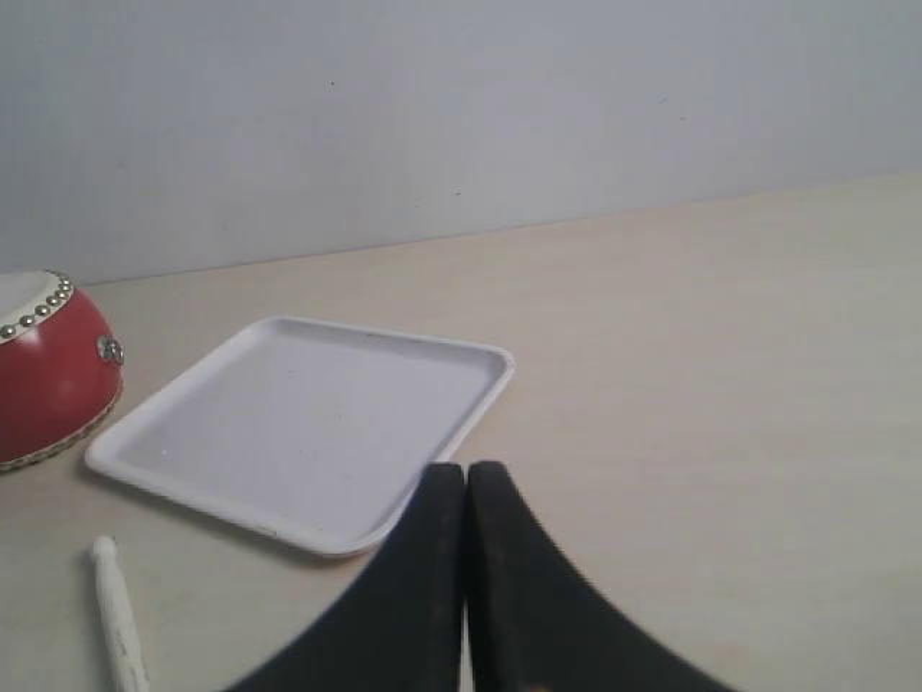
Should the operator aim the camera further right or left to push the matching drumstick out of the frame sooner?
Answer: right
As the wrist camera sees it, which direction, right or left, brings the gripper toward contact with the matching drumstick?
Answer: left
